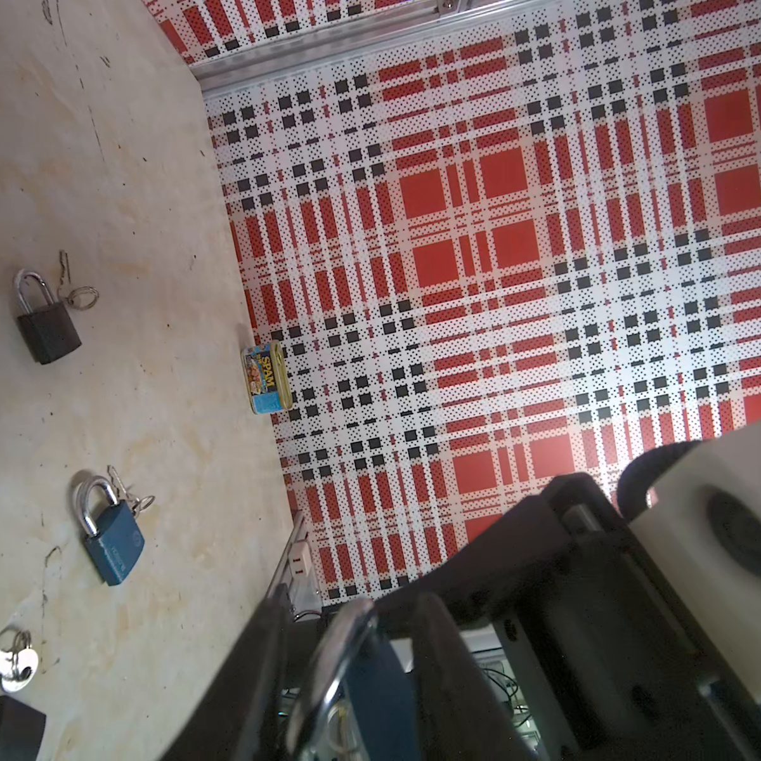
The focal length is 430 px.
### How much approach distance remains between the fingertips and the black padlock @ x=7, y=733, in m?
0.041 metres more.

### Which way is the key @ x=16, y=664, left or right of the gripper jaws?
My answer: left.

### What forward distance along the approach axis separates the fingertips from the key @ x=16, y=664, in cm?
The key @ x=16, y=664 is 6.5 centimetres ahead.

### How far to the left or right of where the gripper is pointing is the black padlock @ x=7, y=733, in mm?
Something like 145 millimetres to the left.

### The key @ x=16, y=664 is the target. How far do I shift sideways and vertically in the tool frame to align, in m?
It's 0.156 metres to the left and 0.117 metres down.

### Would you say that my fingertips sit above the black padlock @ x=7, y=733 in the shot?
Yes.

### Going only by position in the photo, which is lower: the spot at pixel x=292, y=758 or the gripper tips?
In the photo, the spot at pixel x=292, y=758 appears lower than the gripper tips.

